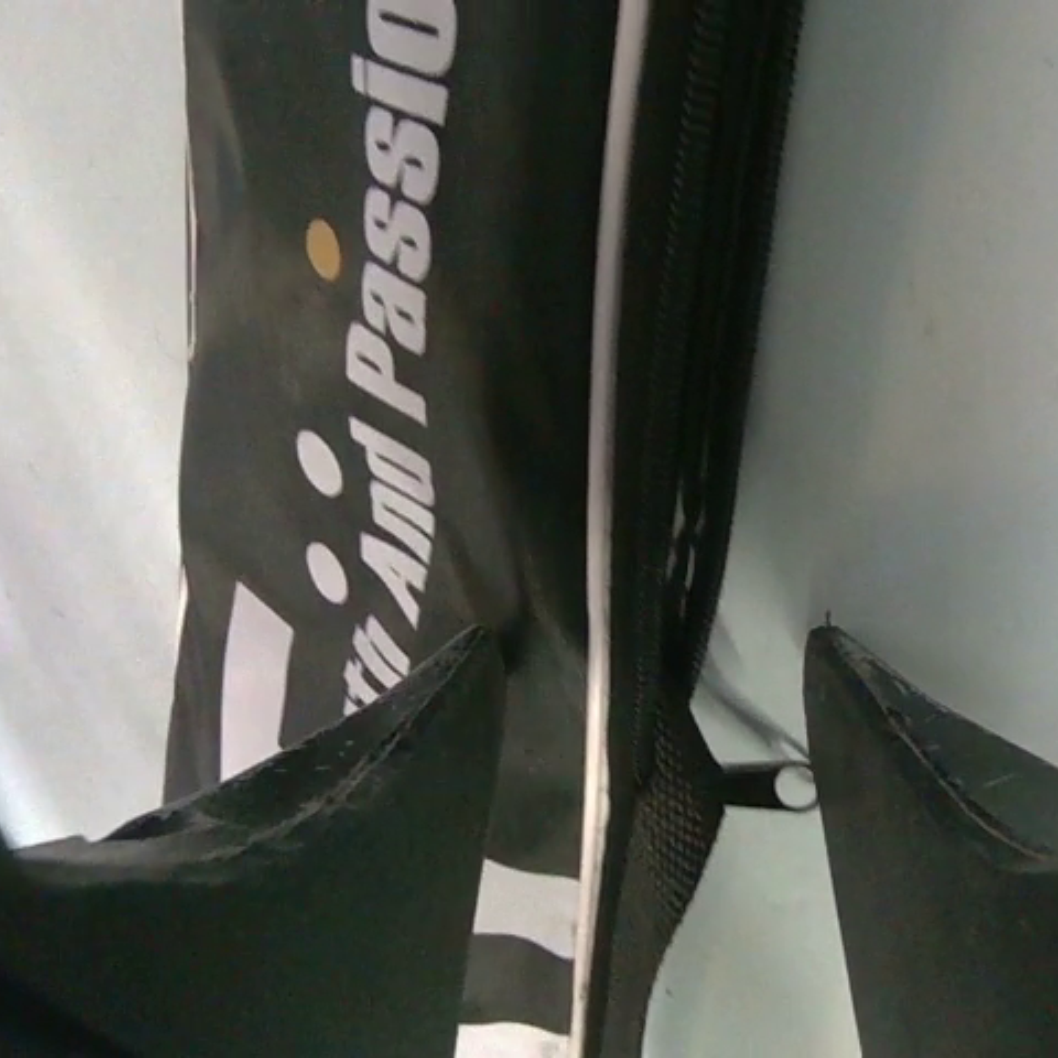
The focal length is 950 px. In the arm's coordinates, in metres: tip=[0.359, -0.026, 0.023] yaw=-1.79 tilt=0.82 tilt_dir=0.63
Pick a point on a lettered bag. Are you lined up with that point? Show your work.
Lettered bag: at (481, 170)
Spot straight below the gripper: (651, 644)
Offset right in the image ~ -0.013 m
Offset up in the image ~ 0.070 m
Image right, in the arm's axes = (cos(yaw), sin(yaw)) = (cos(-1.79), sin(-1.79)) = (-0.217, -0.976)
Image up, in the arm's axes = (-sin(yaw), cos(yaw)) = (0.976, -0.217)
Move = offset right * image right + offset up * image up = -0.013 * (-0.217, -0.976) + 0.070 * (0.976, -0.217) = (0.071, -0.003) m
Goal = tip + move = (0.359, -0.026) + (0.071, -0.003) = (0.430, -0.029) m
Length of the move = sqrt(0.071**2 + (-0.003)**2) = 0.071 m
Lined up (within 0.02 m)? 0.071 >= 0.02, so no
